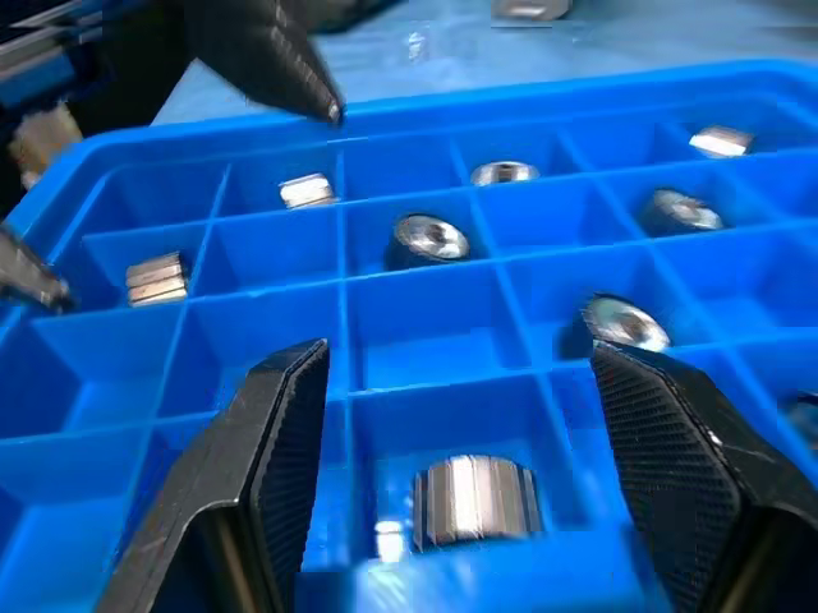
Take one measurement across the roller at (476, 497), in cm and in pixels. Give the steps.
True span: about 3.1 cm
Endpoints: (413, 506), (536, 490)
Span in the image = sqrt((536 - 413)^2 + (506 - 490)^2) = 124 px
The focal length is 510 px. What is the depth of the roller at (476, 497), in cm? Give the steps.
Depth = focal length * true span / span in the image = 510 * 3.1 / 124 = 12.8 cm
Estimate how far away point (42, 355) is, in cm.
16.7
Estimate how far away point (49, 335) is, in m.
0.169
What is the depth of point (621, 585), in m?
0.087
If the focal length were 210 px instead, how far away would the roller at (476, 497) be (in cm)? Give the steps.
Depth = focal length * true span / span in the image = 210 * 3.1 / 124 = 5.2 cm
